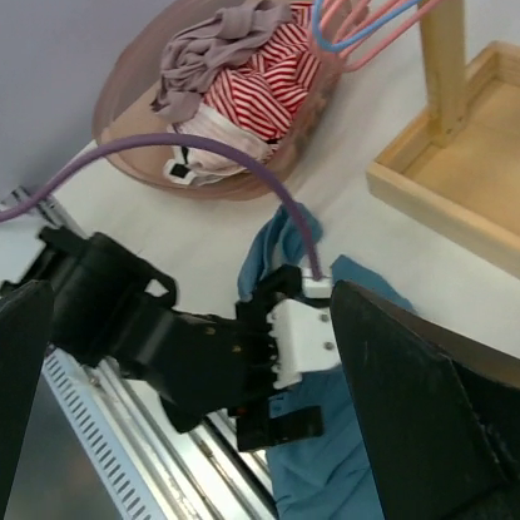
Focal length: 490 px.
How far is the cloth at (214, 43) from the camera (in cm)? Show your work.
Physical span: about 22.4 cm
Edge pixels: (151, 107), (259, 0)
Apparent span = sqrt((259 - 151)^2 + (107 - 0)^2) = 152 px
Depth = focal length * physical span / apparent span = 490 * 22.4 / 152 = 72.2 cm
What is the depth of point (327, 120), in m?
0.702
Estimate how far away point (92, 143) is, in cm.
90.2
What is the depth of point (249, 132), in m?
0.647
